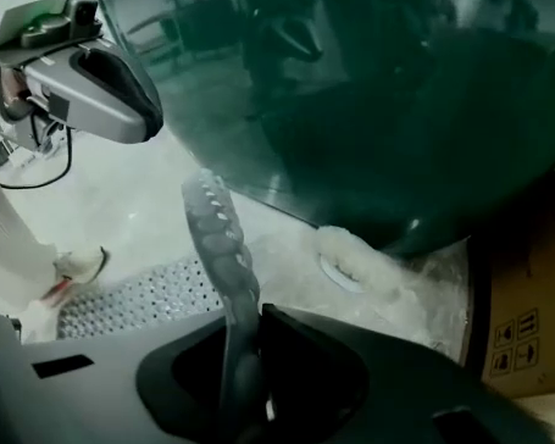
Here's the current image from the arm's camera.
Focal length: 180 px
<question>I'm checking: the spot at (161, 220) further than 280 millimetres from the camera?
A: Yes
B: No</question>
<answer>A: Yes</answer>
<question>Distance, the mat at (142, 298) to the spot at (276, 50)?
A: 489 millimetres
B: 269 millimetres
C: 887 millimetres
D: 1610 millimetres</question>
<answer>A: 489 millimetres</answer>
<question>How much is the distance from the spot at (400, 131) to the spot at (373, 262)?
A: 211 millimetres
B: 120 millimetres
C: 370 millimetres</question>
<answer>A: 211 millimetres</answer>
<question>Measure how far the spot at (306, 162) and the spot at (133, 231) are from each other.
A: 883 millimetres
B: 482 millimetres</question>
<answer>B: 482 millimetres</answer>
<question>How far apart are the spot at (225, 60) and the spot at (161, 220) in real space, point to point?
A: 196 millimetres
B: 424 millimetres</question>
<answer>B: 424 millimetres</answer>
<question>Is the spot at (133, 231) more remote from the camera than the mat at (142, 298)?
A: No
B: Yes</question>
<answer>B: Yes</answer>
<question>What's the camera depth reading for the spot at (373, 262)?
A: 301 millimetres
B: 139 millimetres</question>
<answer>A: 301 millimetres</answer>
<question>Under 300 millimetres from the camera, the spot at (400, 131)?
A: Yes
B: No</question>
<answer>A: Yes</answer>
